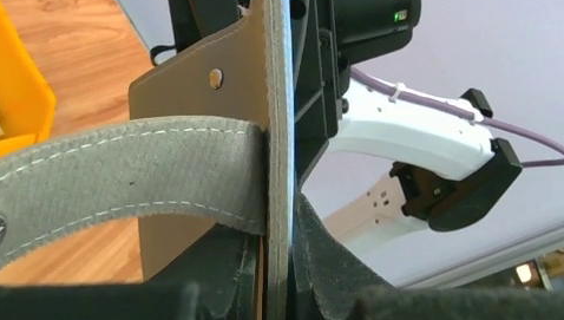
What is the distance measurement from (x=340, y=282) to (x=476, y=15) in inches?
32.60

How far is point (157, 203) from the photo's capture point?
98 millimetres

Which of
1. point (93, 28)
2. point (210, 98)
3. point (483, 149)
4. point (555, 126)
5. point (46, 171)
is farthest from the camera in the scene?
point (555, 126)

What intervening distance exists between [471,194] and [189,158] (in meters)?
0.42

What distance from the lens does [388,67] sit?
0.87 m

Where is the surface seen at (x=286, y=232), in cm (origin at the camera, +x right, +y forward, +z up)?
(0.1, 10.1, -1.4)

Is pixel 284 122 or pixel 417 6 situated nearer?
pixel 284 122

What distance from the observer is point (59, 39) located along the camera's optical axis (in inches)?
27.54

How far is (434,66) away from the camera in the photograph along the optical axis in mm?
851

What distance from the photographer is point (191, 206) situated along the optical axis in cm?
10.2

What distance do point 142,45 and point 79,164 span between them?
32.81 inches

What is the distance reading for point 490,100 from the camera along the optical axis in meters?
0.85

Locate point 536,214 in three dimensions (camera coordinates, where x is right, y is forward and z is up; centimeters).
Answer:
(44.3, 89.3, -9.4)

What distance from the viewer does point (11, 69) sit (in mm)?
527

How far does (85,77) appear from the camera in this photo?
2.330 feet

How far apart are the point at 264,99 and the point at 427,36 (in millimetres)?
789

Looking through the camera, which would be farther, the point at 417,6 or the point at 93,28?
the point at 93,28

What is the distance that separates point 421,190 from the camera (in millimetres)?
519

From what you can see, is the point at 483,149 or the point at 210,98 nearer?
the point at 210,98

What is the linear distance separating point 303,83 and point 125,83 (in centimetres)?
65.6

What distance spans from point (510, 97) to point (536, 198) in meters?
0.19

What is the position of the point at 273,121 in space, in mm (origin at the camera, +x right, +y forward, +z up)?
(-2, 106, 8)

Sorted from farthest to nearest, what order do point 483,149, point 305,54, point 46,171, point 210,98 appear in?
point 483,149, point 305,54, point 210,98, point 46,171
